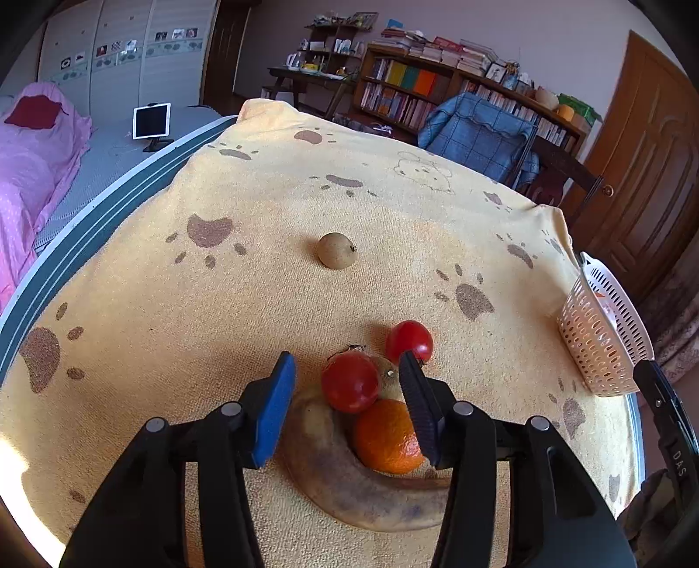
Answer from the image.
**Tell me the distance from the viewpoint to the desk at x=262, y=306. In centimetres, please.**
Seen from the camera, the desk at x=262, y=306 lies at a depth of 16.4 centimetres.

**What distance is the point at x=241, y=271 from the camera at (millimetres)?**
The z-distance from the camera to the point at x=241, y=271 is 176 millimetres.

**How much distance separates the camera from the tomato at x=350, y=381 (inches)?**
In this image, the depth of the tomato at x=350, y=381 is roughly 4.3 inches.

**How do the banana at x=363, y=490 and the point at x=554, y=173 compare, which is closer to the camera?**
Comparing the banana at x=363, y=490 and the point at x=554, y=173, the smaller distance from the camera belongs to the banana at x=363, y=490.

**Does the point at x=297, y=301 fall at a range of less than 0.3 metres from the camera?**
Yes

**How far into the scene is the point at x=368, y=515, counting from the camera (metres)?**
The z-distance from the camera to the point at x=368, y=515 is 0.082 metres.

